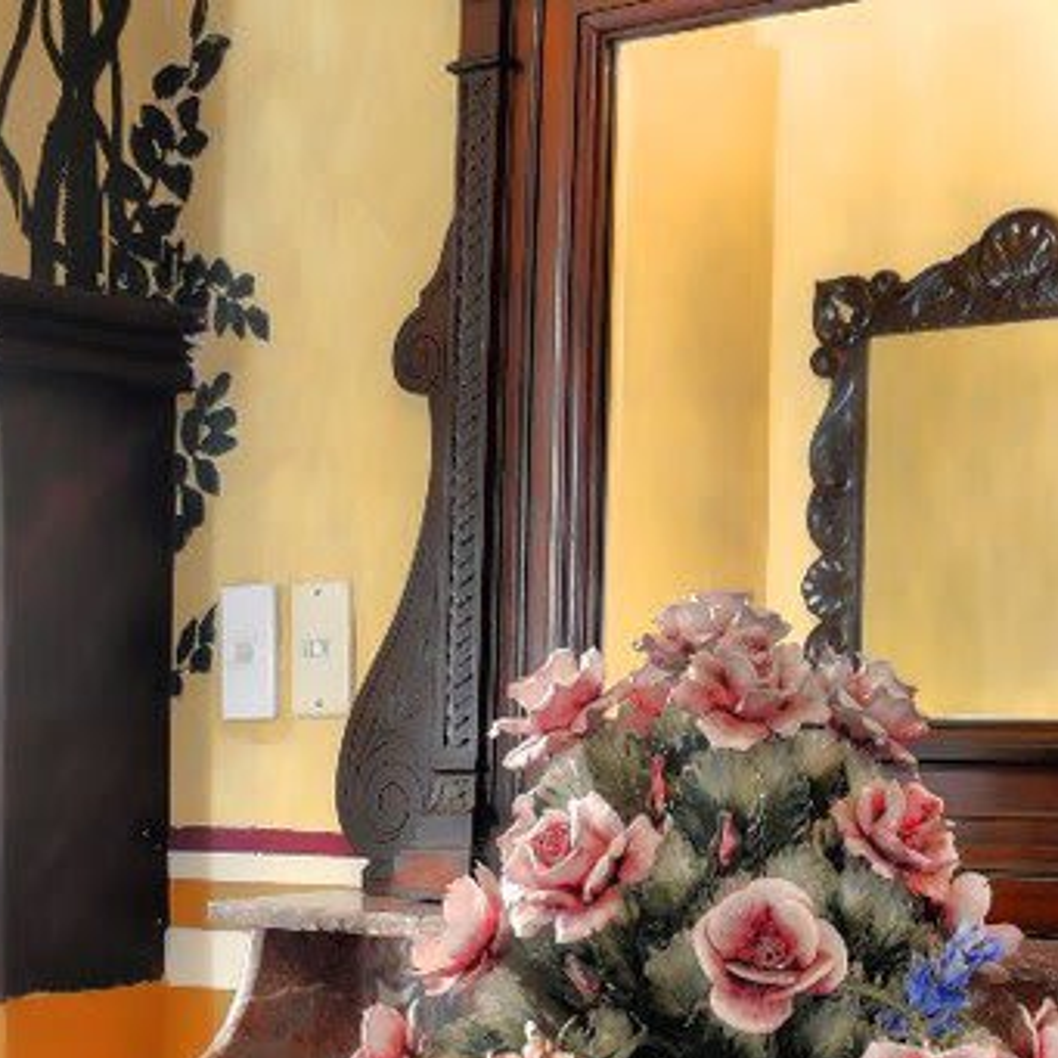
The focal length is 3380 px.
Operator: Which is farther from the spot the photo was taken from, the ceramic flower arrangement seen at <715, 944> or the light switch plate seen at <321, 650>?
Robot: I'd go with the light switch plate.
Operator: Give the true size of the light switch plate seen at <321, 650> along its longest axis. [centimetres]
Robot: I'd guess 11.9 centimetres.
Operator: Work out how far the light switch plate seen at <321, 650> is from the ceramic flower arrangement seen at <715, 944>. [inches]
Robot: Roughly 42.1 inches in a straight line.
